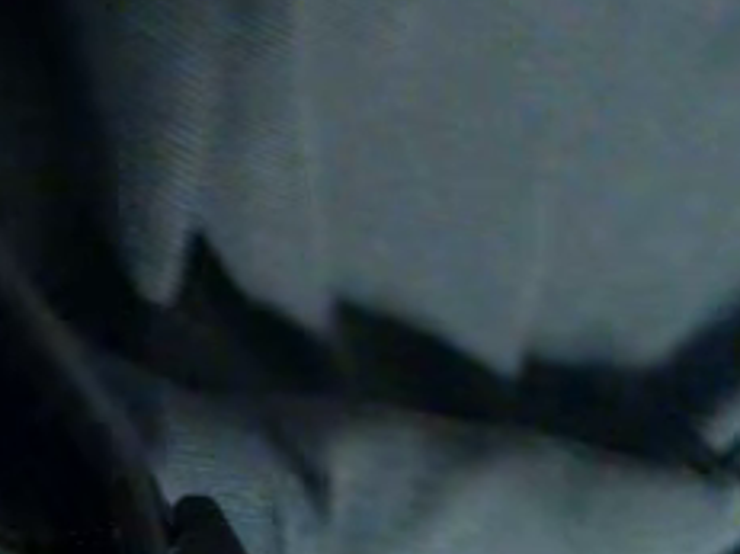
deeper of the spot at x=504, y=497 and the spot at x=360, y=501 - The spot at x=504, y=497.
the spot at x=337, y=33/the spot at x=491, y=46 farther from lens - The spot at x=491, y=46.
the spot at x=337, y=350 z-depth - 166 mm.
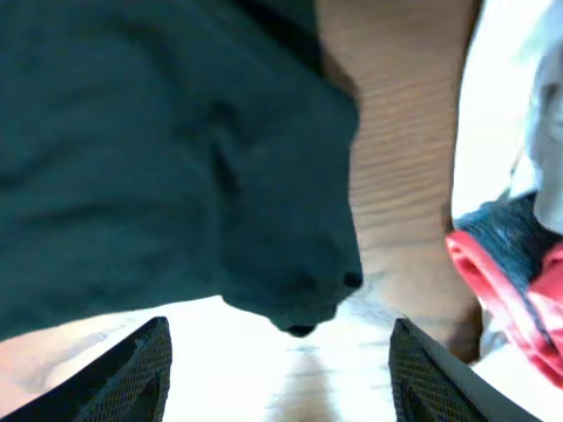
deeper of the spot at x=268, y=311 and the spot at x=554, y=321 - The spot at x=268, y=311.
the spot at x=555, y=168/the spot at x=151, y=135 farther from lens - The spot at x=151, y=135.
the spot at x=420, y=236 z-depth - 232 mm.
